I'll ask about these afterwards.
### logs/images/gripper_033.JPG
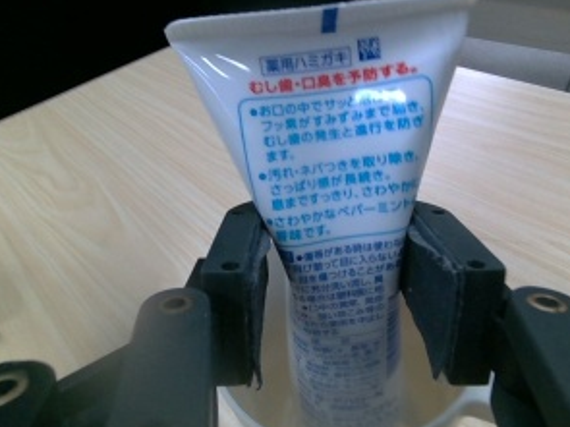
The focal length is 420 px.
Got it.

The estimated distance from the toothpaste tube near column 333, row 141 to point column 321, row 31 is 2.0 centimeters.
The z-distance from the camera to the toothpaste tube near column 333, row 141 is 8.1 centimeters.
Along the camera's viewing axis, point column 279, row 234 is 9.0 centimeters out.
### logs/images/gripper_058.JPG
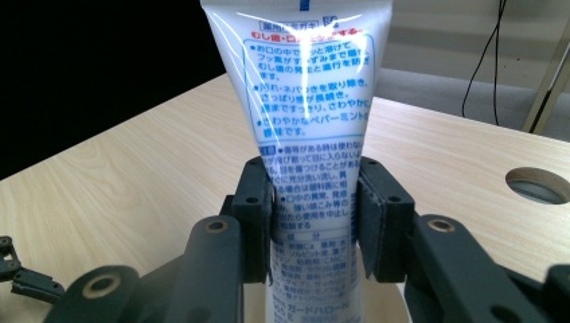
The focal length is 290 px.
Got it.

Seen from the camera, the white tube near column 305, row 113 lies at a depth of 8.5 centimeters.
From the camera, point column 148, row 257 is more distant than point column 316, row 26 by 19.0 centimeters.
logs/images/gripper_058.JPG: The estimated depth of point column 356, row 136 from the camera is 8.6 centimeters.
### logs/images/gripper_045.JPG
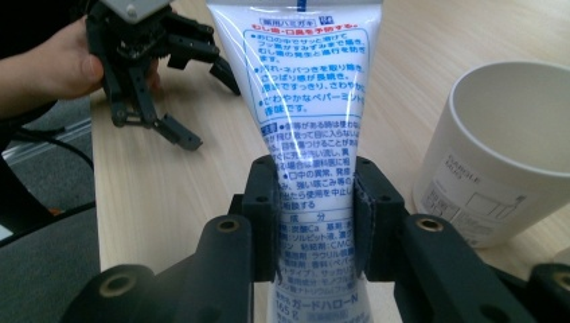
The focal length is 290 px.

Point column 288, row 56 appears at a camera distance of 9.0 centimeters.
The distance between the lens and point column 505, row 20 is 33.3 centimeters.
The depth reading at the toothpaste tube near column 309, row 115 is 8.8 centimeters.
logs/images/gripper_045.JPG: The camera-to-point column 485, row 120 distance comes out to 19.0 centimeters.
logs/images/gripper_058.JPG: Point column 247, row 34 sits 8.4 centimeters from the camera.
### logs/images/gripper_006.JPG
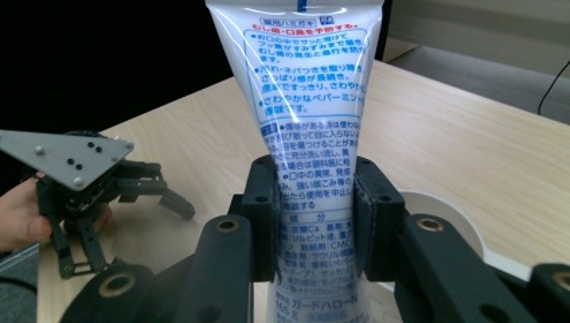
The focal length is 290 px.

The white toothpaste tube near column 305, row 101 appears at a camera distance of 8.2 centimeters.
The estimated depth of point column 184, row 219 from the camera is 33.7 centimeters.
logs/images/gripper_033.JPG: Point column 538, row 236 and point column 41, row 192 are 38.0 centimeters apart.
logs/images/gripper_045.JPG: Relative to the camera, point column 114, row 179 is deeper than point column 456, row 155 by 12.6 centimeters.
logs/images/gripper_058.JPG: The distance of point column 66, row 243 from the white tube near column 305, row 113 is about 33.8 centimeters.
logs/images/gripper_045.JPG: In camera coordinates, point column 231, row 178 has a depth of 25.5 centimeters.
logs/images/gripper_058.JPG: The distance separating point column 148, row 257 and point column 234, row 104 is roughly 30.9 centimeters.
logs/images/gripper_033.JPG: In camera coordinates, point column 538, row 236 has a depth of 24.8 centimeters.
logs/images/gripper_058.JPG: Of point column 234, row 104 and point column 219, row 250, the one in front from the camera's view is point column 219, row 250.
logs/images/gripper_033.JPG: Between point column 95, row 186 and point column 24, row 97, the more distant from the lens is point column 24, row 97.
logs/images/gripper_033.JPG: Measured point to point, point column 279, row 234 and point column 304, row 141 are 2.1 centimeters apart.
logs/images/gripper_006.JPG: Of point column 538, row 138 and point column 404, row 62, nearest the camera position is point column 538, row 138.
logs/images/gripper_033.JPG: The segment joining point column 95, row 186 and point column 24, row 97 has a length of 52.3 centimeters.
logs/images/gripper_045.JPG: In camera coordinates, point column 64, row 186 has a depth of 111.1 centimeters.
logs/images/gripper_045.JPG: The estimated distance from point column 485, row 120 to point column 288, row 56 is 16.5 centimeters.
